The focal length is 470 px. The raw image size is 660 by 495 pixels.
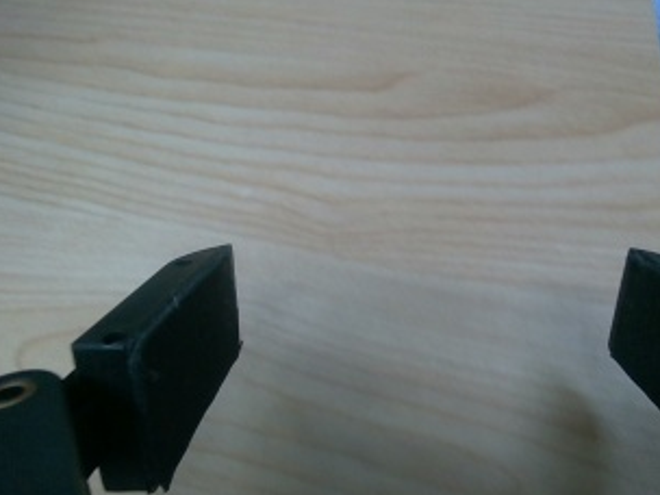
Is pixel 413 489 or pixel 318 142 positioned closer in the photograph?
pixel 413 489

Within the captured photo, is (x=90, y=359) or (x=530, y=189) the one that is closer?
(x=90, y=359)

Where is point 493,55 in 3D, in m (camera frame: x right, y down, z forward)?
(0.063, -0.074, 0.176)

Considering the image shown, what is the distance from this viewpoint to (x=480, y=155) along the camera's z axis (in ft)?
0.49

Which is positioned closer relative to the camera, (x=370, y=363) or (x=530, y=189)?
(x=370, y=363)

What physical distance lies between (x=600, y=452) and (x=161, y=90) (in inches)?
7.23

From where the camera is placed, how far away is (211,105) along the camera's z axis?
17.7cm

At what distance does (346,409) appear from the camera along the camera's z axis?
109 mm

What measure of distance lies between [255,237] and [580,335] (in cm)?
9.2

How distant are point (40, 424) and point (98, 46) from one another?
0.19 meters

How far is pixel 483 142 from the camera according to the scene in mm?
151

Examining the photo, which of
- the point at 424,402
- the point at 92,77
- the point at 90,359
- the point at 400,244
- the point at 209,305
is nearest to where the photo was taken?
the point at 90,359

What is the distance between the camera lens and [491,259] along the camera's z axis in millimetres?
126

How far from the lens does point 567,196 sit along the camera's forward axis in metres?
0.14

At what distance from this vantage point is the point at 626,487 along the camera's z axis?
0.09m

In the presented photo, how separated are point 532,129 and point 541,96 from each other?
17mm

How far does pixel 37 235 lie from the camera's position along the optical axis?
0.15 meters

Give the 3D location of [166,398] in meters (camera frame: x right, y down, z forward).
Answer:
(-0.024, 0.022, 0.072)

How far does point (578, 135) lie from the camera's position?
14.8 centimetres

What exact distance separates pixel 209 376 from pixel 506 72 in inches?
5.87

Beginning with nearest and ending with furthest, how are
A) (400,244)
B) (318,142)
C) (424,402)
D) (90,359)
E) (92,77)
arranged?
(90,359) → (424,402) → (400,244) → (318,142) → (92,77)

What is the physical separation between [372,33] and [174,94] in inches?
3.21

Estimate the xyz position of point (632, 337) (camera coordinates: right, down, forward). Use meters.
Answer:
(0.060, 0.018, 0.087)
